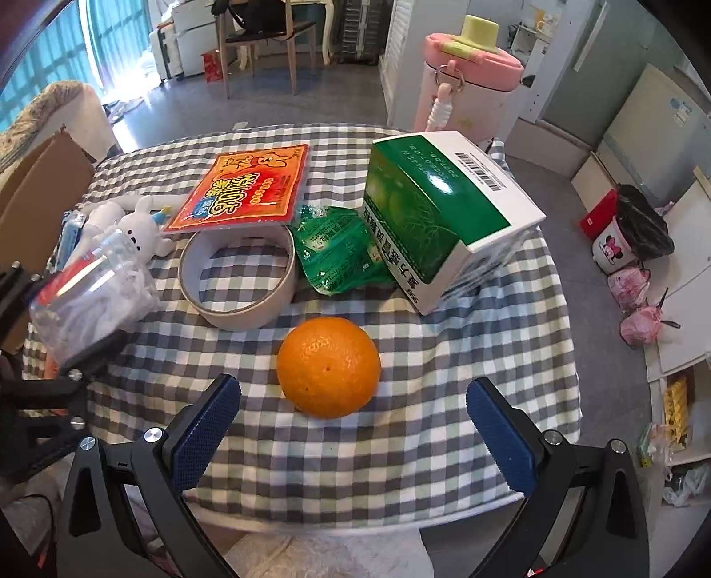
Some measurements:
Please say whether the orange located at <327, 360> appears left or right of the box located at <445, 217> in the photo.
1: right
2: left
2
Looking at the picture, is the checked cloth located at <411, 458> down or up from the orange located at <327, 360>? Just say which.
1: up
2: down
2
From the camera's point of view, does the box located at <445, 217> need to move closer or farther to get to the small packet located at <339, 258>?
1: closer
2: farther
2
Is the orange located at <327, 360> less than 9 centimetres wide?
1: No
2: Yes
2
